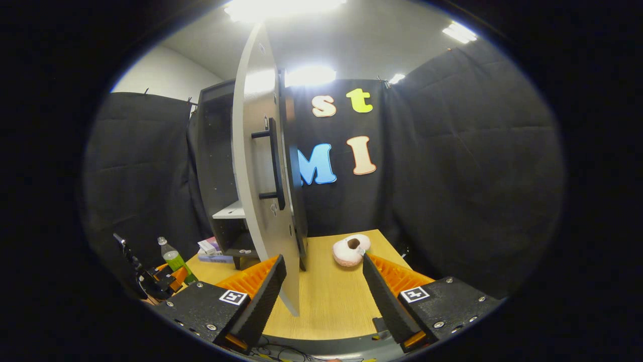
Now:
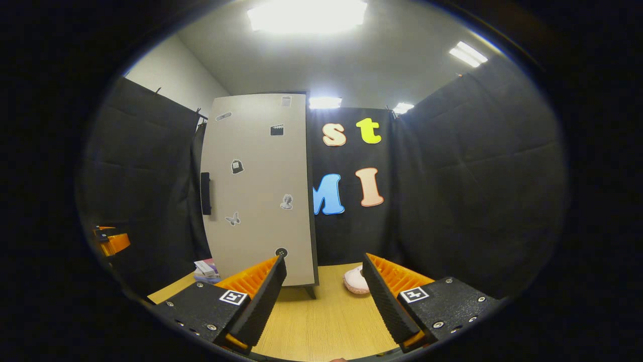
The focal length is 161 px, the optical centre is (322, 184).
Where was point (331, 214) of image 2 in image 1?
[324, 184]
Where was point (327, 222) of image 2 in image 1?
[320, 192]
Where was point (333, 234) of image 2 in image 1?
[325, 202]
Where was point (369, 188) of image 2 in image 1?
[361, 156]
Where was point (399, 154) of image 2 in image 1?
[391, 122]
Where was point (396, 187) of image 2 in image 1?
[389, 155]
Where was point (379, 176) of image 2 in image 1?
[371, 144]
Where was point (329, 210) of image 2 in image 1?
[321, 179]
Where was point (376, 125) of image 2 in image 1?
[366, 95]
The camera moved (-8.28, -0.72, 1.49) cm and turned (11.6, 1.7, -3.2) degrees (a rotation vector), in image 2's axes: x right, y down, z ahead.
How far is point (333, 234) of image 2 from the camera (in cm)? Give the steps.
Match in image 1: (325, 202)
Lens distortion: too large to triangulate
Depth by eye ~ 102.1 cm
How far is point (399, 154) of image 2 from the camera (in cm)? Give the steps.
Match in image 1: (391, 122)
Lens distortion: too large to triangulate
Depth by eye ~ 108.7 cm
